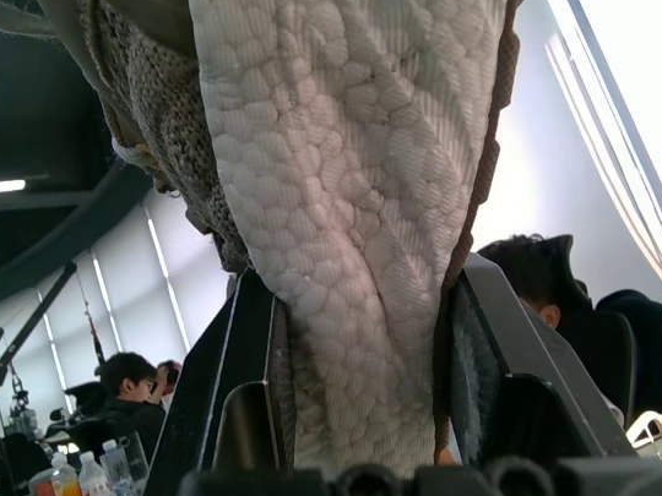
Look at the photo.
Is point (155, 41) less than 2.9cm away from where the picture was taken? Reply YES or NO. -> NO
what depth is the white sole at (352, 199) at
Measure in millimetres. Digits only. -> 69
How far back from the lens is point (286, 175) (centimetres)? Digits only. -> 6.4
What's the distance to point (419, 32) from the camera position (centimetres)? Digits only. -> 6.1
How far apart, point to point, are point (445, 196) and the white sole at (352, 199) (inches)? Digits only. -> 0.5
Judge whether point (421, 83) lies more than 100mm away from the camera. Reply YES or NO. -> NO
